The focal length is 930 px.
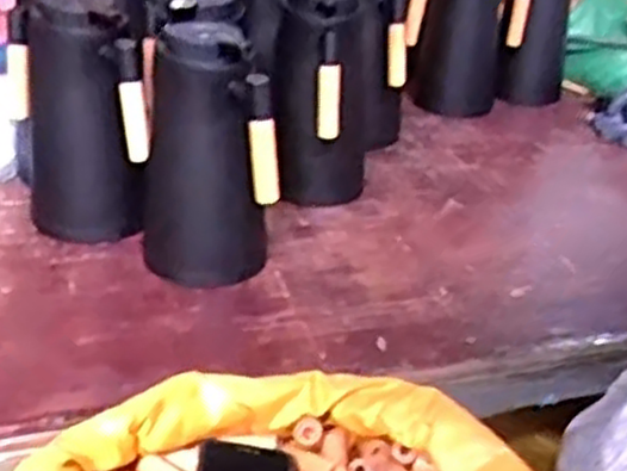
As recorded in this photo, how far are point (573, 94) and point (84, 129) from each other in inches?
31.93

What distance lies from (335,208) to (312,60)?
197mm

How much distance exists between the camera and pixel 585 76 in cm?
147.8

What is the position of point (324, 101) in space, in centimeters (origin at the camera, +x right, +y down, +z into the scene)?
(1.3, -15.2, 107.6)

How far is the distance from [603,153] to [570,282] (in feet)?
1.197

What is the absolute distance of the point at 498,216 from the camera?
1128 millimetres

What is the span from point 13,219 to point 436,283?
484 millimetres

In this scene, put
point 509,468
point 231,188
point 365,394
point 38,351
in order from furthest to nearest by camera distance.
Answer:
1. point 231,188
2. point 38,351
3. point 365,394
4. point 509,468

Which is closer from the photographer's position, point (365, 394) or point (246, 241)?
point (365, 394)

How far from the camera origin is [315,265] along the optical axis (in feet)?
3.363

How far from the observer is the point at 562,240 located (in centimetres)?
106.8

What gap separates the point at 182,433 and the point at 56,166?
1.389ft

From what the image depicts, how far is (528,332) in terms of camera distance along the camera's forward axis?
2.991 feet

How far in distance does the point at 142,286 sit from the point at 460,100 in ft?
2.157

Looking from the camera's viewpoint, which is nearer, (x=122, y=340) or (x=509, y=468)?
(x=509, y=468)

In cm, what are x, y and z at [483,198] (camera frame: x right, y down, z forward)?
(21.6, -4.7, 117.9)

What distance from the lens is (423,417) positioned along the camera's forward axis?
0.744 m

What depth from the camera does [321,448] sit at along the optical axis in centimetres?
77.5

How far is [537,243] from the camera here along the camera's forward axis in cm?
107.5

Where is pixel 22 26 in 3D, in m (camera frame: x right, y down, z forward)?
(-0.314, -0.225, 1.041)

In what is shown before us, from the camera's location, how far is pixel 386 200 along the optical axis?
1.164 metres

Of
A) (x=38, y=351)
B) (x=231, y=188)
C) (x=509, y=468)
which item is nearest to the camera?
(x=509, y=468)

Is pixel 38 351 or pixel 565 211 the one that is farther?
pixel 565 211
